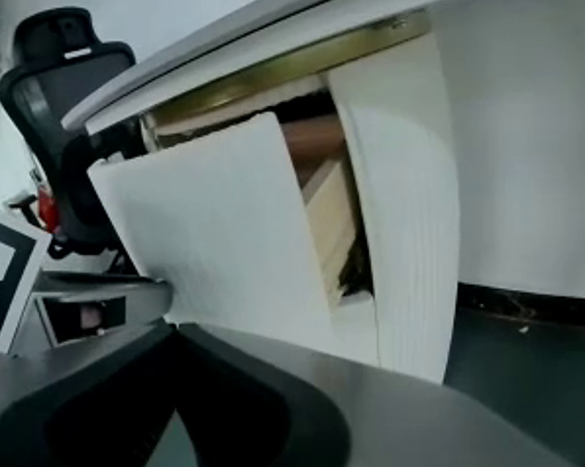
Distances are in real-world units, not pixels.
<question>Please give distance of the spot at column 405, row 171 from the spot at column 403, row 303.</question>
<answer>6.0 inches</answer>
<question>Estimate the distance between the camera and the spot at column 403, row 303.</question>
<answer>13.6 inches</answer>
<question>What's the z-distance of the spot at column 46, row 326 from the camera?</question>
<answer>4.5 inches</answer>
